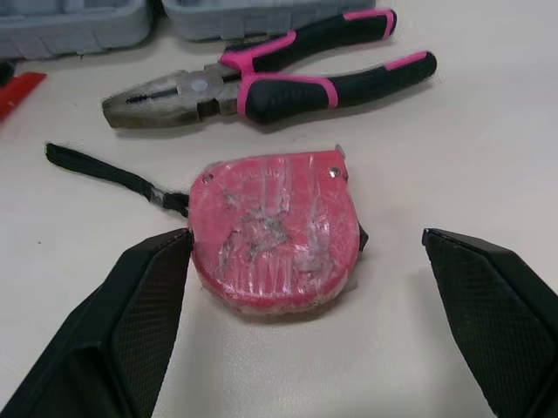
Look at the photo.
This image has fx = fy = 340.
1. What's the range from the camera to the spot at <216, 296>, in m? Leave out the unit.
0.107
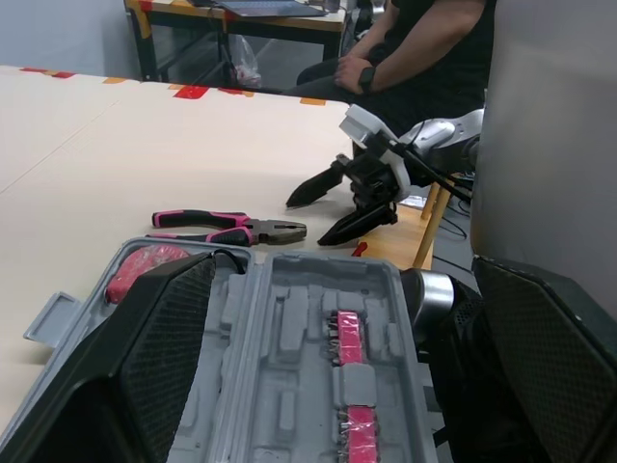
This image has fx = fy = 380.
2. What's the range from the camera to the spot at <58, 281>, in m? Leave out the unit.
0.315
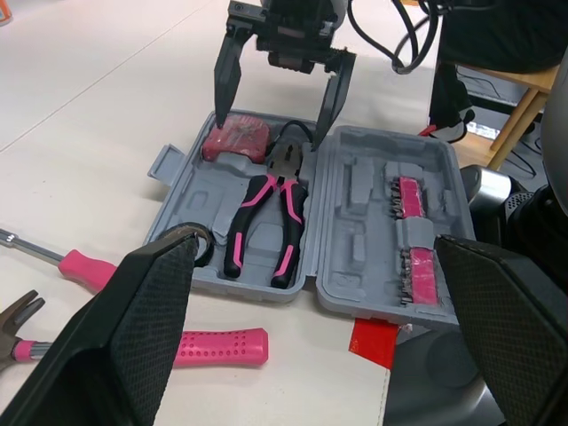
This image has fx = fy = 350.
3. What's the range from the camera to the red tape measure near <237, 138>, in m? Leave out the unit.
0.340
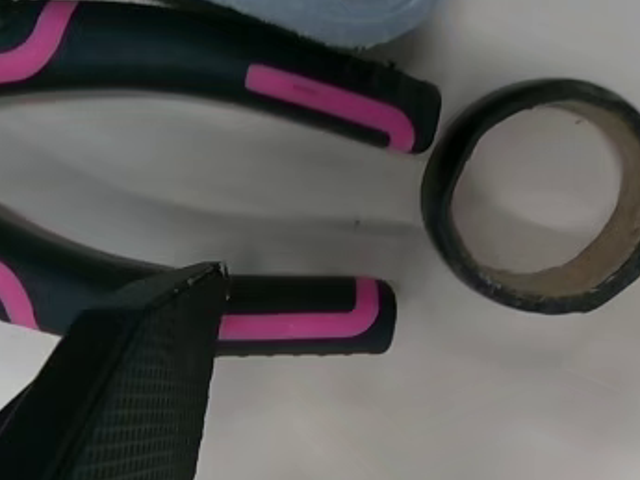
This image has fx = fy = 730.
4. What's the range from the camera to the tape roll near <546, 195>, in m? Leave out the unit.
0.131
